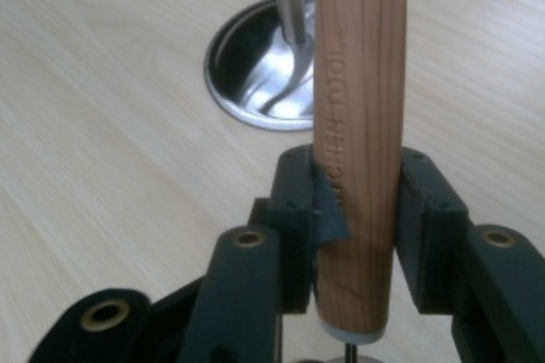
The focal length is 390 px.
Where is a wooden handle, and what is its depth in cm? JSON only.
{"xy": [360, 22], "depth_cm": 7.8}
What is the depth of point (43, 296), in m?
0.22
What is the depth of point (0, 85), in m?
0.31
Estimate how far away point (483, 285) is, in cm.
6.3
